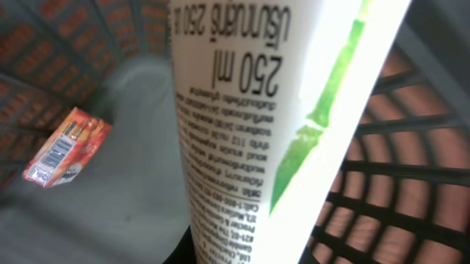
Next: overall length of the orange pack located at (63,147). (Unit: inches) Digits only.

3

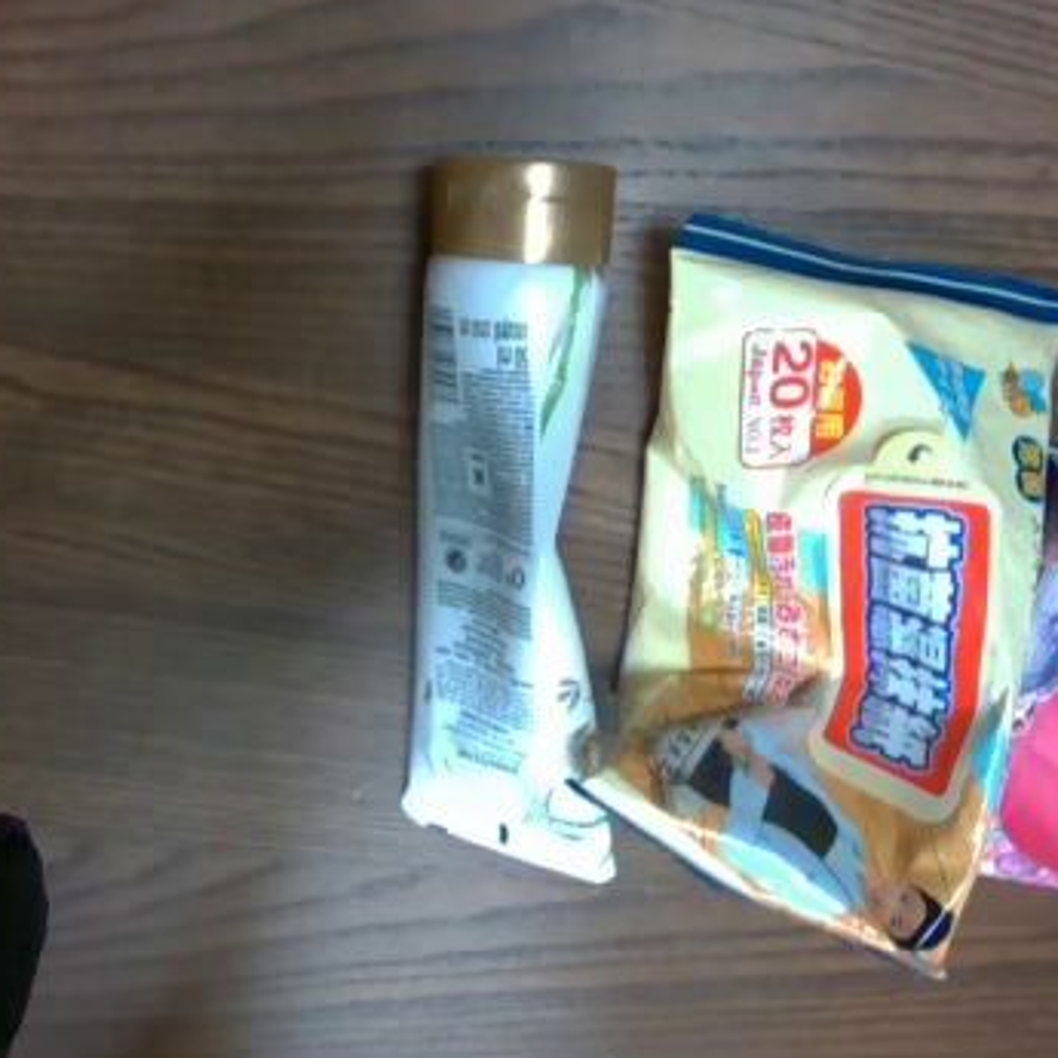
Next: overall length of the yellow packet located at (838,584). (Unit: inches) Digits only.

7

